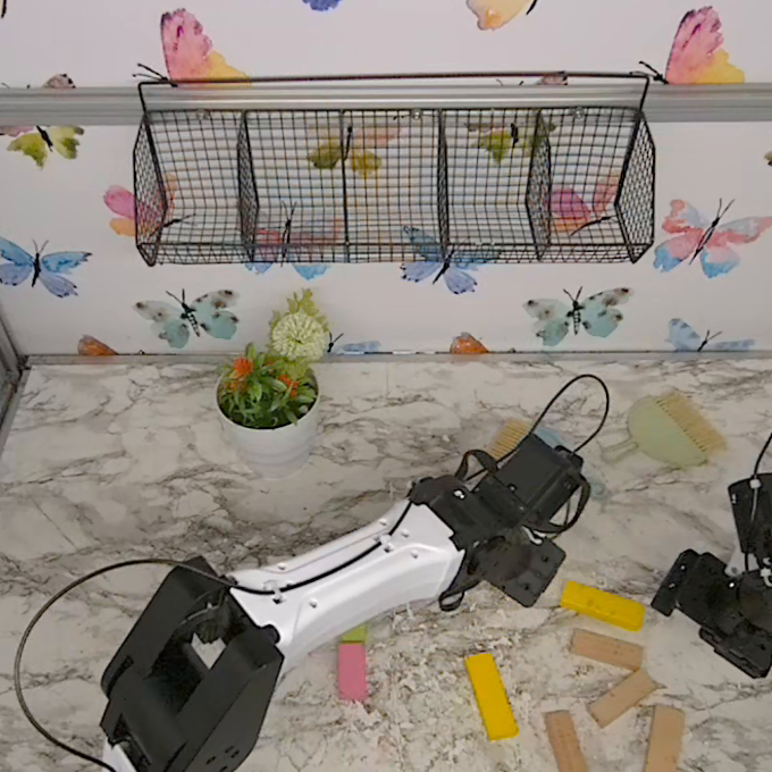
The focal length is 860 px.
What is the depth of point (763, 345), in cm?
126.7
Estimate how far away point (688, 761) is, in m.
0.877
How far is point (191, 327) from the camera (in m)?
1.240
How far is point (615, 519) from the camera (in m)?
1.071
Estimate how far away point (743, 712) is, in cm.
91.3
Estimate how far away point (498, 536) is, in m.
0.658
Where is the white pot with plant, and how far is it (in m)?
(268, 392), 0.976 m
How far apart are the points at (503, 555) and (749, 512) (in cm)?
22.5
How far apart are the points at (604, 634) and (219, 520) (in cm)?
47.7
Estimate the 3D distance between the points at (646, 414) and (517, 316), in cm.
22.7
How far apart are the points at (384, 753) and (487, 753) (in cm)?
10.6
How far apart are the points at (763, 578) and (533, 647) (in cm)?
35.6
